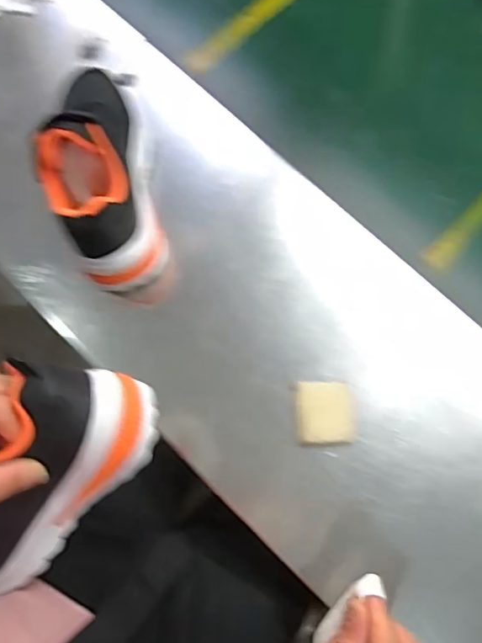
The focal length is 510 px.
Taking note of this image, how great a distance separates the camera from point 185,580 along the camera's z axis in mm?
420

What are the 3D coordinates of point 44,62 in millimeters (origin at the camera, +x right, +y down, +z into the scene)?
(-195, -258, 660)

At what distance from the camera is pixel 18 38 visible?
67.7 cm

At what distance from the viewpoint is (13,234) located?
22.99 inches

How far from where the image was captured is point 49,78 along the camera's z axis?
25.50 inches

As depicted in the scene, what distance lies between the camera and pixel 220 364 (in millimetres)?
478

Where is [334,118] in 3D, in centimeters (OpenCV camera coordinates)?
(12.0, -21.6, 62.7)

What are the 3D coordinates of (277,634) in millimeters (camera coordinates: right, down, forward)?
(33, 269, 384)

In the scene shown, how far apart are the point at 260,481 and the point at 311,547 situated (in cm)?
7.2

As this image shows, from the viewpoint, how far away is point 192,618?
0.40 meters

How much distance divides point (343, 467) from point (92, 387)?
209 millimetres

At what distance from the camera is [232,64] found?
649mm

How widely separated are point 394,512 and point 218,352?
216 millimetres

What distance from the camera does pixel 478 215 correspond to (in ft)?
1.71

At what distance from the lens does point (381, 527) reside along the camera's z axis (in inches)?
15.20

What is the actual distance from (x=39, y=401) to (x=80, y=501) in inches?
3.43

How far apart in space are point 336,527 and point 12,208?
17.83 inches
